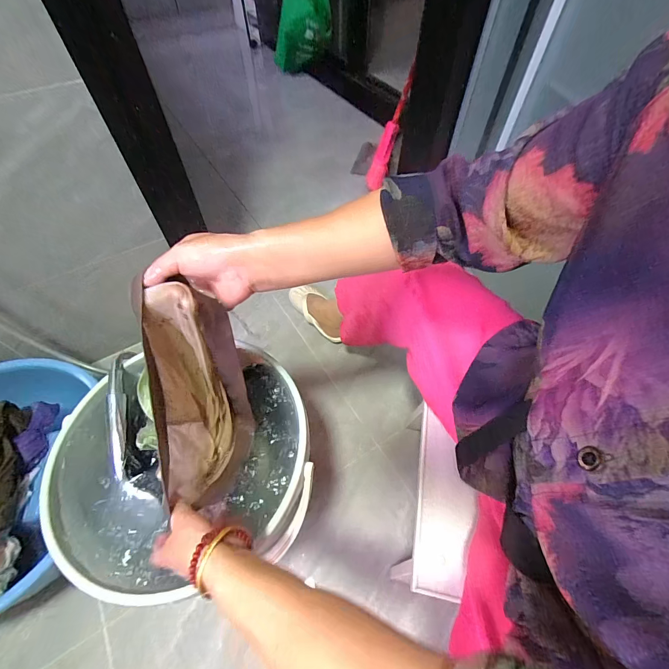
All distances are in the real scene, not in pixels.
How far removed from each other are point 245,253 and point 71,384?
74.0 centimetres

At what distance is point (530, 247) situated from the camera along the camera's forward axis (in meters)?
0.28

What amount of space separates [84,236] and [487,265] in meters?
0.76

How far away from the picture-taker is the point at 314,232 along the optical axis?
12.35 inches

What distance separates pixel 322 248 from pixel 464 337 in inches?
11.17

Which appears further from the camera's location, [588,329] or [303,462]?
[303,462]

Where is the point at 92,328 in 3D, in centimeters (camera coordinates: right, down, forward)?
(-60.6, -1.4, 84.7)

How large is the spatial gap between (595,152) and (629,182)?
0.05 meters

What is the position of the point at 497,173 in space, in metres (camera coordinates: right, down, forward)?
(0.125, -0.123, 0.259)

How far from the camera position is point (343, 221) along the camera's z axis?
1.027ft

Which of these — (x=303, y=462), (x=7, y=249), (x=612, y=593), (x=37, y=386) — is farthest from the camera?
(x=37, y=386)

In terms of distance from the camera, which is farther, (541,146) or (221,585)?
(221,585)

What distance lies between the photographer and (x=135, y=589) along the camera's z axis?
387 mm

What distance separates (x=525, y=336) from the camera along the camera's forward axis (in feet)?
1.52

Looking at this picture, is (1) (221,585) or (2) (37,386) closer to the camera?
(1) (221,585)

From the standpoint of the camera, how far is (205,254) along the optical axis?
304 millimetres

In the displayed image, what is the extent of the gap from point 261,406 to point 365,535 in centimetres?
40.1

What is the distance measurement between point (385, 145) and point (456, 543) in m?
1.29

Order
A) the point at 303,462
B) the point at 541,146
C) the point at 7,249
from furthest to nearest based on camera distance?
the point at 7,249
the point at 303,462
the point at 541,146

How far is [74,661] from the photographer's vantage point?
60.4cm

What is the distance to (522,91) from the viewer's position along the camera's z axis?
26.60 inches

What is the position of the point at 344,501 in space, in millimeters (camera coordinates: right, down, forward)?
(22, 359, 728)

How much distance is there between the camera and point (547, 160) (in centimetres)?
23.4
